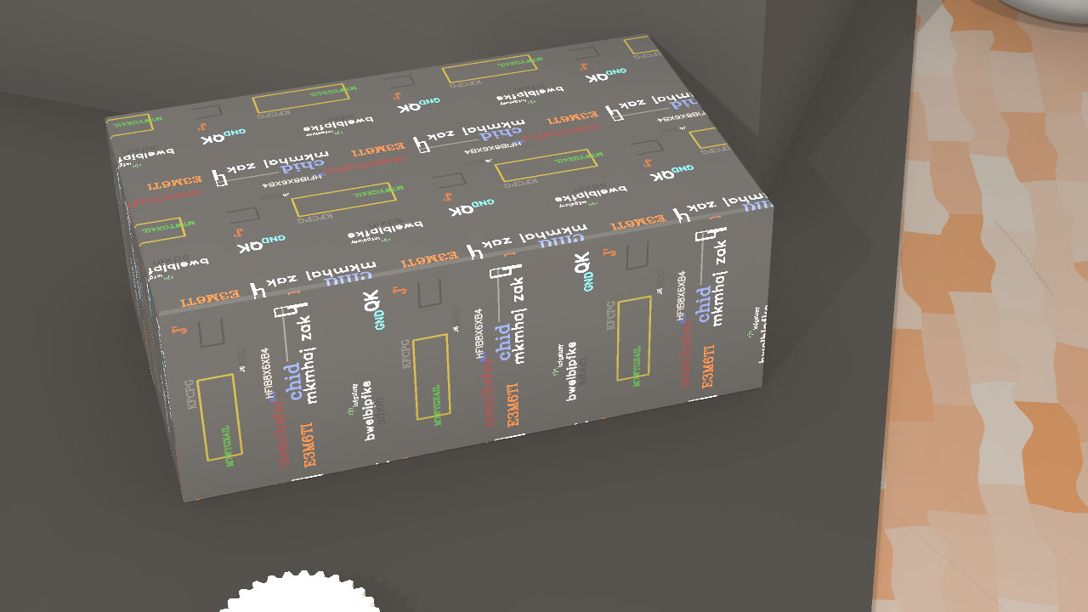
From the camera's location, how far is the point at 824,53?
2.431ft

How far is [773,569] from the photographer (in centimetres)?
53.5

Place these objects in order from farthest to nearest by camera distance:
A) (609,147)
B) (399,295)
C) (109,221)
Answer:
(109,221) → (609,147) → (399,295)

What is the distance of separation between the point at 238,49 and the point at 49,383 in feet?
0.484

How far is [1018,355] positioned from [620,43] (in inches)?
5.91

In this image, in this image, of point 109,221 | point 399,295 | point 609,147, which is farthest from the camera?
point 109,221

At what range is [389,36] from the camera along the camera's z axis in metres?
0.671

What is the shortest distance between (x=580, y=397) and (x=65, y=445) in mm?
143

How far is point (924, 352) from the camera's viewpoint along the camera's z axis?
0.614m

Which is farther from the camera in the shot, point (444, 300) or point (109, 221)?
point (109, 221)

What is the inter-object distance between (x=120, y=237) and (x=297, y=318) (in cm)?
14.8

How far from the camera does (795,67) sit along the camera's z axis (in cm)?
68.8

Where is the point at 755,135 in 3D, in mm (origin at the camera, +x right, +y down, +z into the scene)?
(65, -53, 647)

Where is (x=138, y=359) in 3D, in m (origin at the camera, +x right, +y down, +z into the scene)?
(-0.118, 0.015, 0.610)

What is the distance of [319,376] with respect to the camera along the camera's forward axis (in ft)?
1.793

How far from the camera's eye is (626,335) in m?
0.570

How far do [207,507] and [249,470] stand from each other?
0.015 m

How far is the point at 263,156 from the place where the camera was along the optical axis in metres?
0.581

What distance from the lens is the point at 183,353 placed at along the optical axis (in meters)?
0.530

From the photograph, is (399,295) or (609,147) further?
(609,147)

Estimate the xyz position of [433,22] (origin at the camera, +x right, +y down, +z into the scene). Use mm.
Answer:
(-35, -90, 662)

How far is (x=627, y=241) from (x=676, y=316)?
3.1 cm
